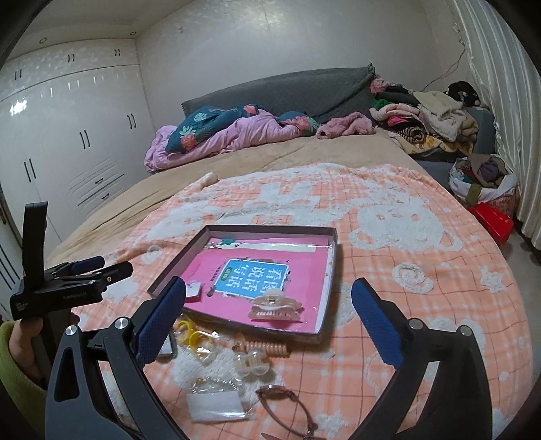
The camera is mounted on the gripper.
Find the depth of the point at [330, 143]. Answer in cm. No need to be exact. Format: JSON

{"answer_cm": 117}

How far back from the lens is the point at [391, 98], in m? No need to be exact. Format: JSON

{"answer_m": 1.26}

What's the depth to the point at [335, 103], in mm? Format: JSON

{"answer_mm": 1678}

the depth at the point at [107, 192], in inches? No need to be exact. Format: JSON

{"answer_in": 75}

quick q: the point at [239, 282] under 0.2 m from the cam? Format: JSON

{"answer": false}

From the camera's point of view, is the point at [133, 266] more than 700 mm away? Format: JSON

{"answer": false}

